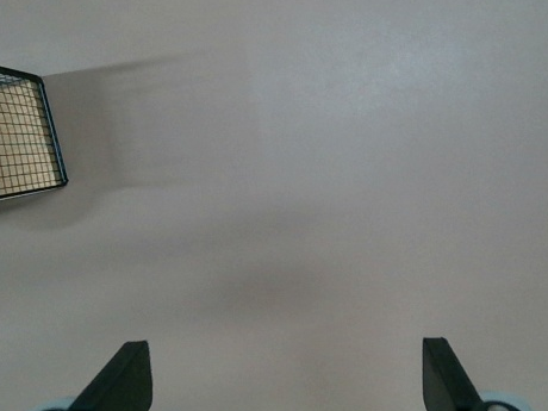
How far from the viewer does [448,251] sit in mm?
647

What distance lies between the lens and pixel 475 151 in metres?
0.620

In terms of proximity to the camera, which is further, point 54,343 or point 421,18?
point 54,343

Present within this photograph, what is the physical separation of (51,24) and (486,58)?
60.7 centimetres

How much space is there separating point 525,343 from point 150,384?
2.167 ft

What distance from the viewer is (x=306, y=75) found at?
0.630 metres

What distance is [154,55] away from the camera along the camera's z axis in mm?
648

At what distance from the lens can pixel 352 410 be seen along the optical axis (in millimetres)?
701

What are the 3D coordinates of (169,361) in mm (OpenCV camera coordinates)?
(-154, 232, 718)

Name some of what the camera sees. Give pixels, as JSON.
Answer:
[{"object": "wire rack", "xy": [6, 148]}]

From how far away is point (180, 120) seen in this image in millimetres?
659

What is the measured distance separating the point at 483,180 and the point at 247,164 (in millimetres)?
335

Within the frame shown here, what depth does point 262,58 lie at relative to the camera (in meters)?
0.633

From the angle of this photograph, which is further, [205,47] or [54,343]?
[54,343]

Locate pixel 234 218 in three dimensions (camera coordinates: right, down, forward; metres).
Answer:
(-0.056, 0.018, 0.673)

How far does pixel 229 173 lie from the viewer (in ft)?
2.177

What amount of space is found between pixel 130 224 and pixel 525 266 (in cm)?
57.5

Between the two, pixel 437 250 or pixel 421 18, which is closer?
pixel 421 18
